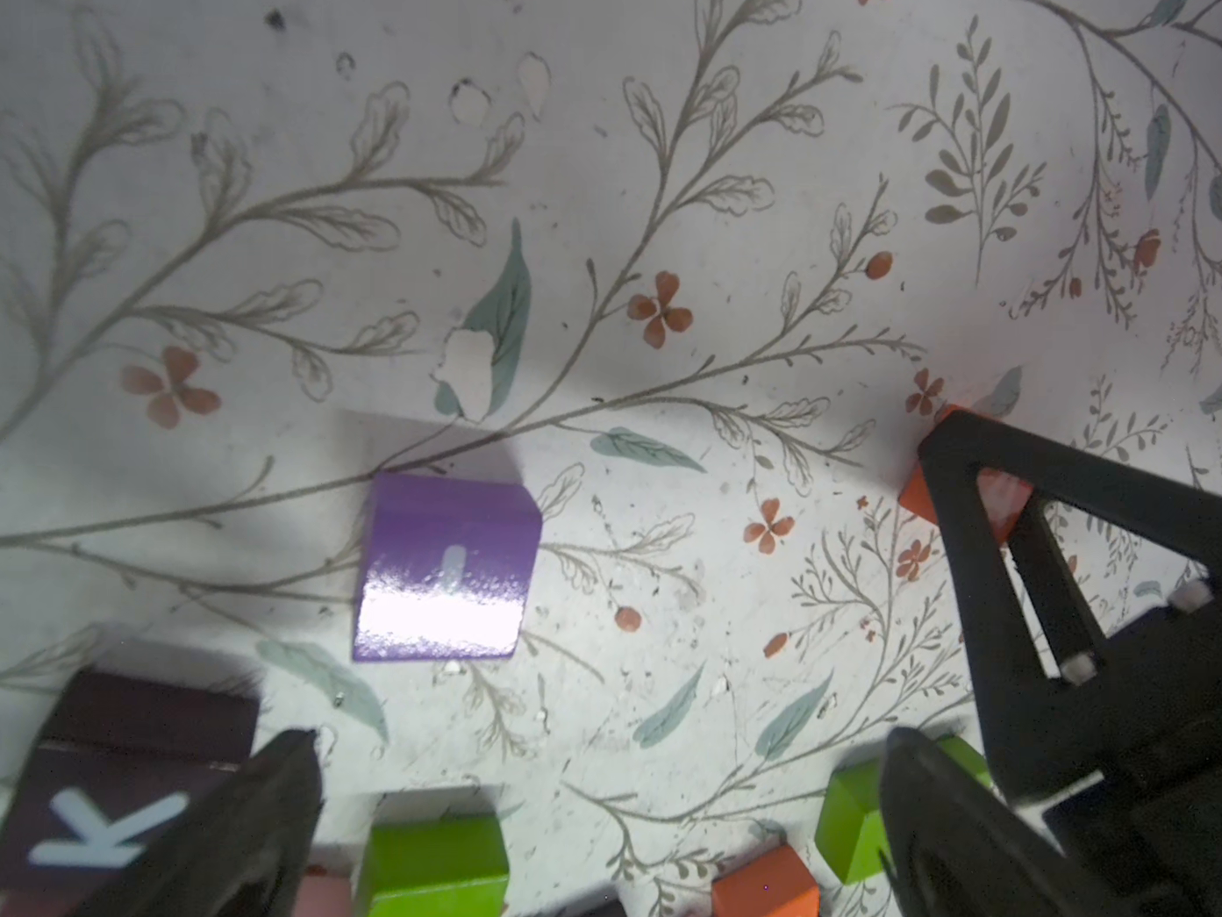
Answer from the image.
If this image were rotated a full 360 degrees, on which side of the green block at (435, 867) would the cube at (768, 897) be, left or right?
Options: right | left
-> right
Would choosing the green block at (435, 867) be an error if the request was for whichever of the green block at (435, 867) and the cube at (768, 897) is further left in the image?
Options: no | yes
-> no
